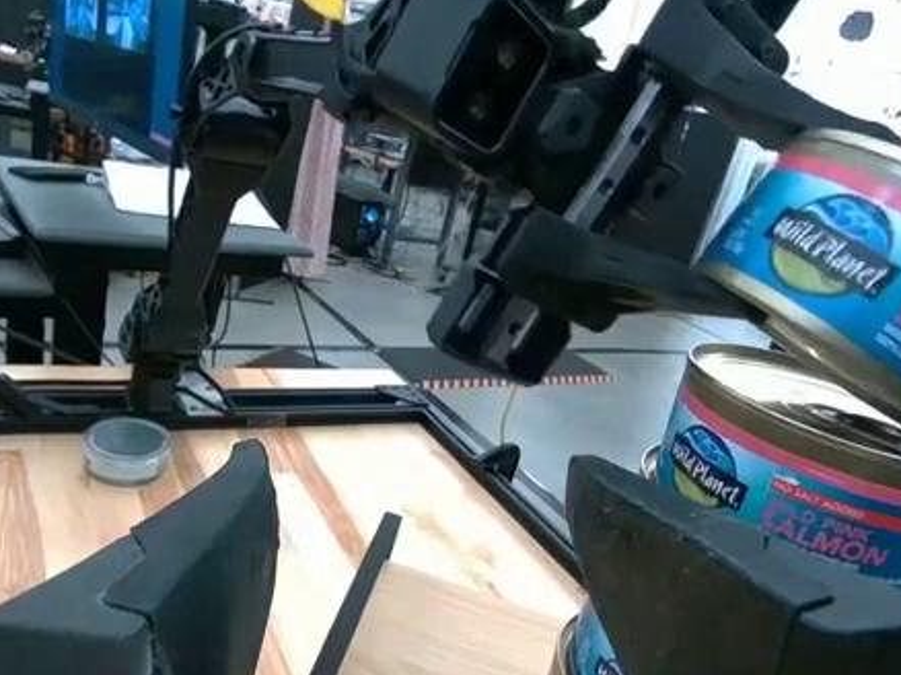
The silver lid at (760, 373) closer than 0.07 metres to the fingertips?
A) Yes
B) No
B
The tin at (865, 247) closer than 0.2 metres to the fingertips?
A) Yes
B) No
A
